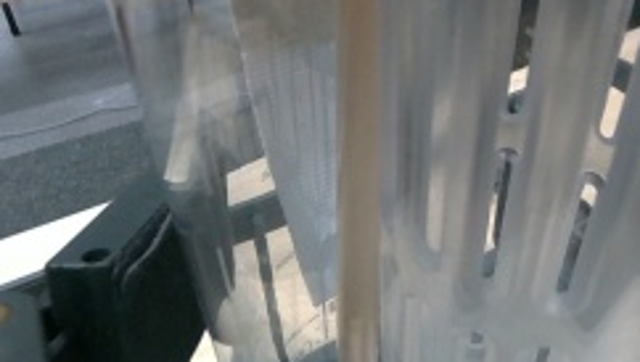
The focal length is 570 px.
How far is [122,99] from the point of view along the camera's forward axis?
1.613 m

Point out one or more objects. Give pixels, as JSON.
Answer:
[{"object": "clear ribbed plastic container", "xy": [519, 125]}, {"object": "thin wooden stick", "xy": [358, 125]}]

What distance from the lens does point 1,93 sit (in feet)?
5.433

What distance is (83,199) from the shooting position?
4.288 feet

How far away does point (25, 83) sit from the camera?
66.67 inches

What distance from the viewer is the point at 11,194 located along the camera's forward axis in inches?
52.46

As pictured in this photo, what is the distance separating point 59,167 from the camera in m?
1.395

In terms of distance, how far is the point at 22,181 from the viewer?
1362mm
